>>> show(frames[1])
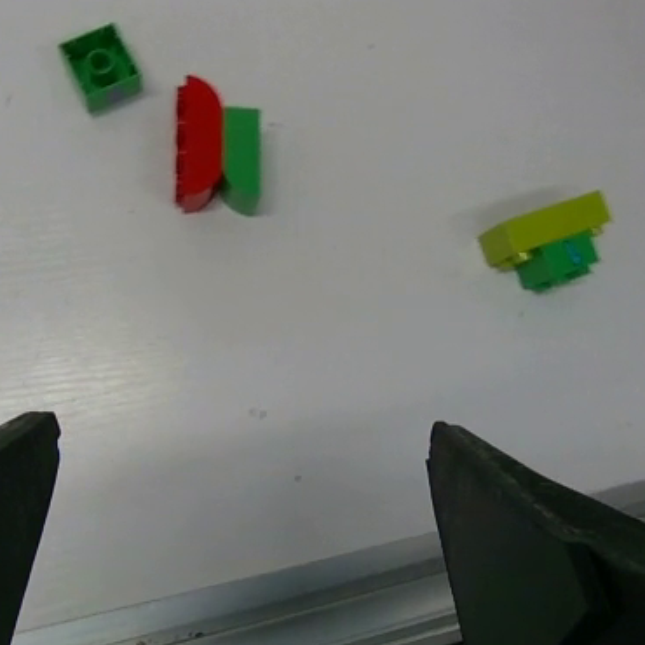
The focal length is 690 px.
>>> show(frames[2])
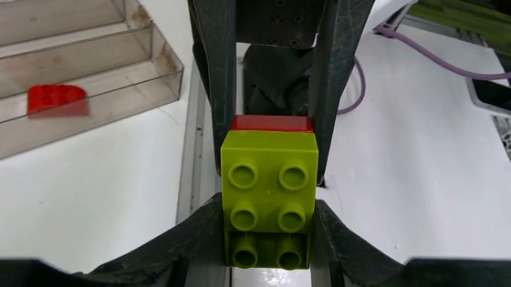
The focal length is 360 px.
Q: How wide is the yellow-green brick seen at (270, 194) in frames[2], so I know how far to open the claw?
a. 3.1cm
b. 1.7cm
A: a
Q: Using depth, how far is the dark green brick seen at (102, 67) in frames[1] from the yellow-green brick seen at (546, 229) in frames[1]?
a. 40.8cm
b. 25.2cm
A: b
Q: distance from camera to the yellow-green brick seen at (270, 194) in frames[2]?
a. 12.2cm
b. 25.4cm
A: a
